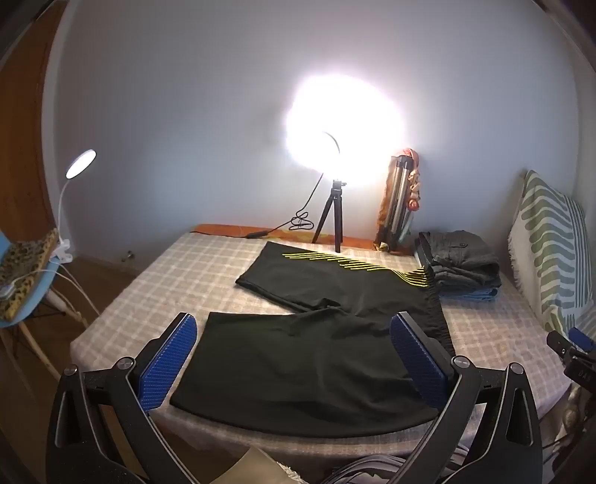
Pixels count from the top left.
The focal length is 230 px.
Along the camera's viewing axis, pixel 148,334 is 0.335 metres out.
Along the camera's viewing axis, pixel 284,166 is 0.626 metres out.
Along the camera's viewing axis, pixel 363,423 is 0.227 metres out.
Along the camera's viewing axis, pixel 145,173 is 0.700 metres out.
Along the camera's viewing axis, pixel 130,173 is 0.708 metres out.
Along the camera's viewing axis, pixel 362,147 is 0.571 metres out.
